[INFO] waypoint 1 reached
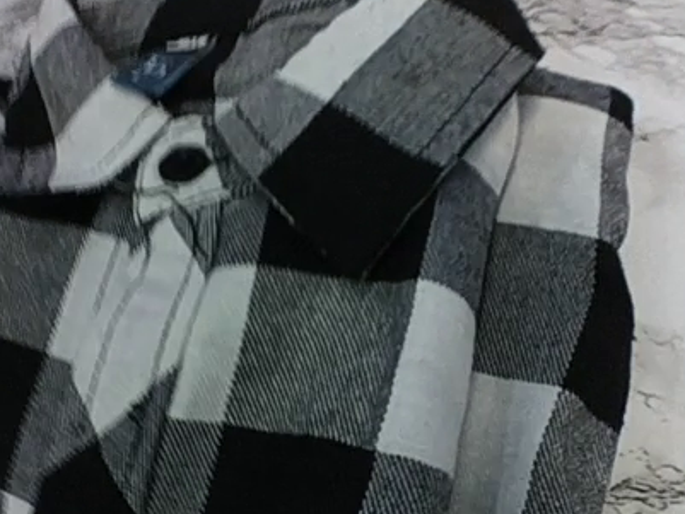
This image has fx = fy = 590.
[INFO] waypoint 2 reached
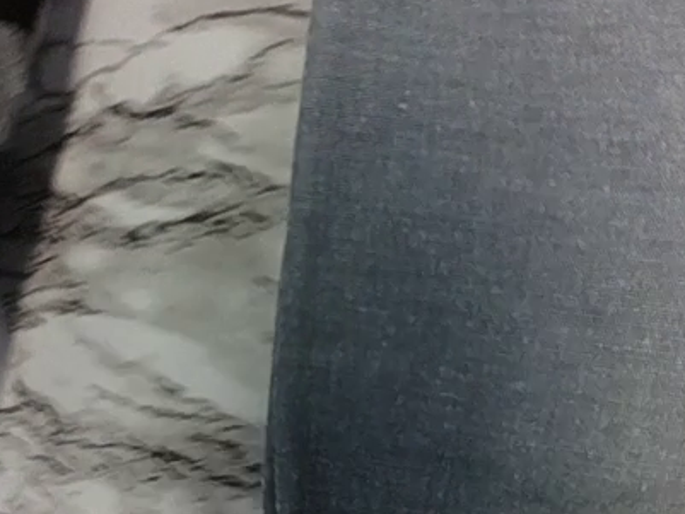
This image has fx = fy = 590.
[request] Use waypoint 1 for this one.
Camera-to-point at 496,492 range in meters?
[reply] 0.105
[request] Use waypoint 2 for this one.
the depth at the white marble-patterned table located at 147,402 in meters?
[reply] 0.112
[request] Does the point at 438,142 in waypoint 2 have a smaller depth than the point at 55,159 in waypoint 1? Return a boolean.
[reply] True
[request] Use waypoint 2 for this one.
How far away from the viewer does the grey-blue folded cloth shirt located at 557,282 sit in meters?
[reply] 0.106
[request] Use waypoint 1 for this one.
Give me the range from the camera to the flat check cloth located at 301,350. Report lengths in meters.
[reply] 0.120
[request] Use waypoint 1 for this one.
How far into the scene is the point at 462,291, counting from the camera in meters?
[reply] 0.118
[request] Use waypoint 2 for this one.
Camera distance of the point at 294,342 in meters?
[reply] 0.109
